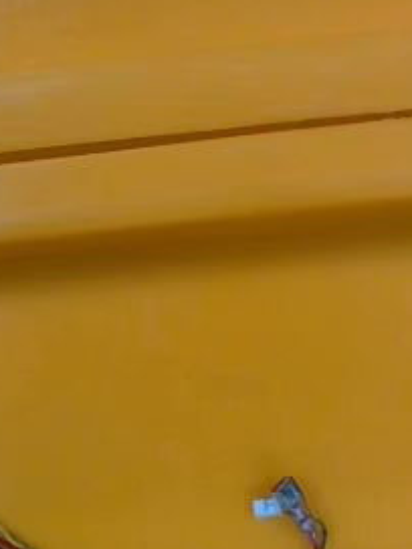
What's the distance to pixel (146, 487) from the camera position, in centimeters? Roughly is fine. Don't use digits.
=> twenty-three centimetres
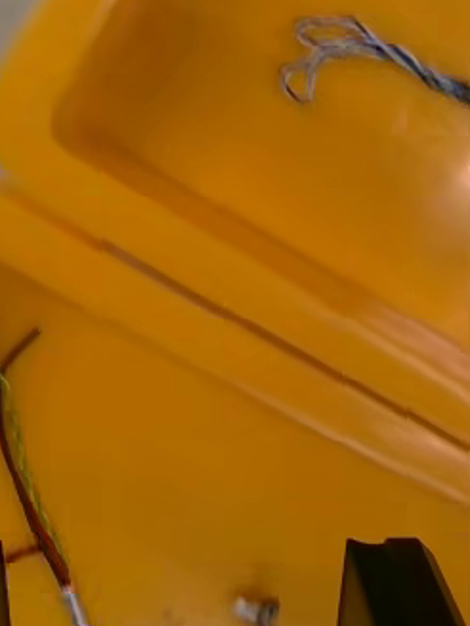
What's the distance to pixel (438, 325) from the camera position, in centimeters? Roughly is fine. Don't use digits.
=> twenty-eight centimetres
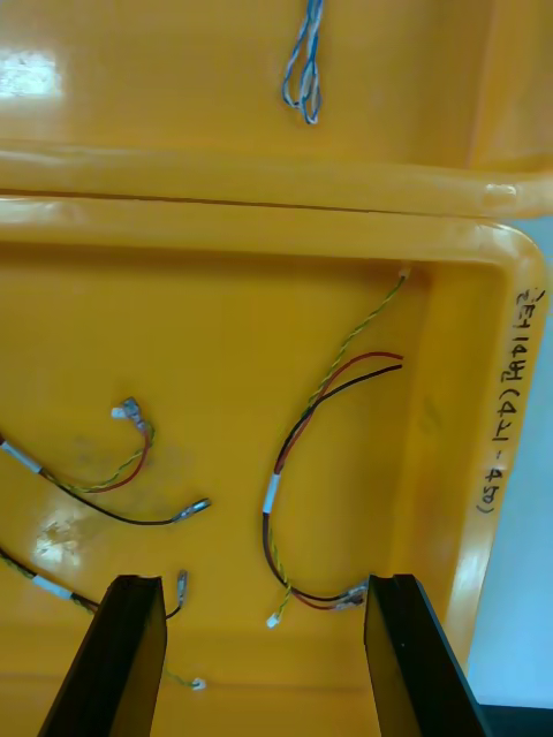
What's the distance to pixel (68, 404) from the camera position, in centimeters? Roughly is fine. Don't use digits.
=> twenty-four centimetres
